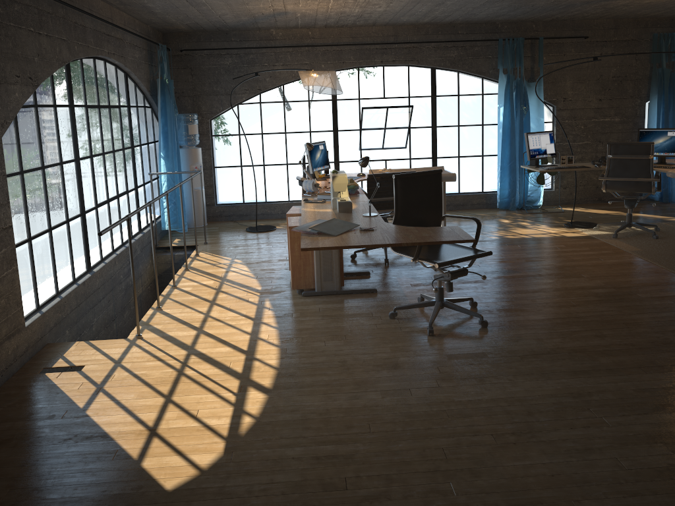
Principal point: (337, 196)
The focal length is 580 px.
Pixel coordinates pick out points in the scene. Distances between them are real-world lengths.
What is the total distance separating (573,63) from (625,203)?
8.03ft

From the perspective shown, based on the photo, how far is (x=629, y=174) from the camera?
606 centimetres

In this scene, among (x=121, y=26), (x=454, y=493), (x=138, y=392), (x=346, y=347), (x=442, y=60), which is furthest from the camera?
(x=442, y=60)

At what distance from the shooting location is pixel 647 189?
5.98 m

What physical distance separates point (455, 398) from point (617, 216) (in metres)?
5.25

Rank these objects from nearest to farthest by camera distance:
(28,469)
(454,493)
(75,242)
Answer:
(454,493) → (28,469) → (75,242)

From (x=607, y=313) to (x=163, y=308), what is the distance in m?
3.24

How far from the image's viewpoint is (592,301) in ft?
14.0

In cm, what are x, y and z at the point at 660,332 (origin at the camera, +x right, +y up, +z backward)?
(205, -86, -368)

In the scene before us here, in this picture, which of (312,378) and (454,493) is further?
(312,378)

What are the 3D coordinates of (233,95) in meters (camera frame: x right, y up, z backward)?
(-1.38, 1.33, -7.70)

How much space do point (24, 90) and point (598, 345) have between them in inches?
154

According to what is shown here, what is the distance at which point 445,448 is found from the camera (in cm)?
253

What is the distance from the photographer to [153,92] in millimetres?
6966

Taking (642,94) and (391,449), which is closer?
(391,449)

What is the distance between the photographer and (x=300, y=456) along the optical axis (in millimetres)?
2509

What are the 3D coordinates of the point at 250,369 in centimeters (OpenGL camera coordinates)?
(-51, -100, -337)

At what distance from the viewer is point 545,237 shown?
6309 mm

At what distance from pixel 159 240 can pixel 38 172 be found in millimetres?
25520

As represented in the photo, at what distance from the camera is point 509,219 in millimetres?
7323

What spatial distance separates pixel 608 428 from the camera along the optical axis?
2.64 meters

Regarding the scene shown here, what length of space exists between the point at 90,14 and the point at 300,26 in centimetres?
332

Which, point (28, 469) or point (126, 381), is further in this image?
point (126, 381)
